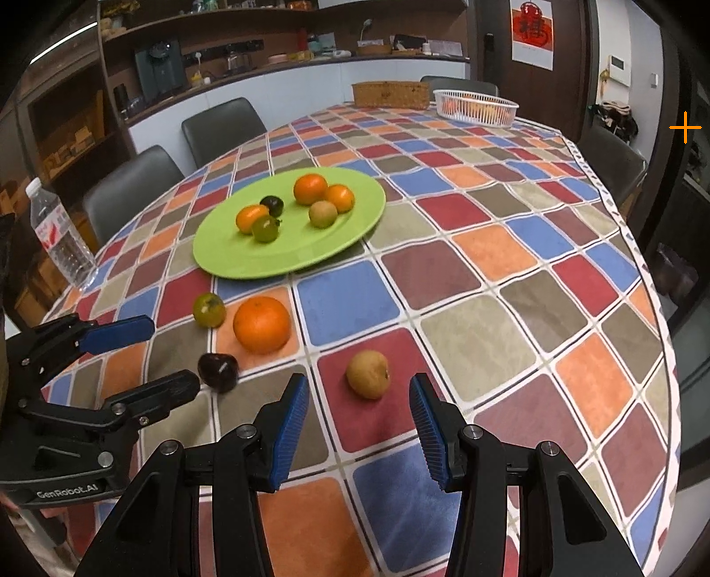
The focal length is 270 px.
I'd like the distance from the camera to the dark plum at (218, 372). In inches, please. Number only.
6.2
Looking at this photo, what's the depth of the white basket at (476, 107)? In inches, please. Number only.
21.7
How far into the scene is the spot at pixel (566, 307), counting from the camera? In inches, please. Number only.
7.3
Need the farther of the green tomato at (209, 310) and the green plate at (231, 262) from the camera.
green plate
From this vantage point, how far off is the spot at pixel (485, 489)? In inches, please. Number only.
2.1
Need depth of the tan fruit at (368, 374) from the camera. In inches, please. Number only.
5.8
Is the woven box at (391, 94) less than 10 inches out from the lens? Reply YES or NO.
NO
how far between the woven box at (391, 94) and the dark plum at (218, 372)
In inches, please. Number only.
37.2
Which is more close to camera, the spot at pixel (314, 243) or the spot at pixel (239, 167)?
spot at pixel (314, 243)
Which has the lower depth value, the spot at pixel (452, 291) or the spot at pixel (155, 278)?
spot at pixel (452, 291)
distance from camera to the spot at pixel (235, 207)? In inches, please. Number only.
12.3
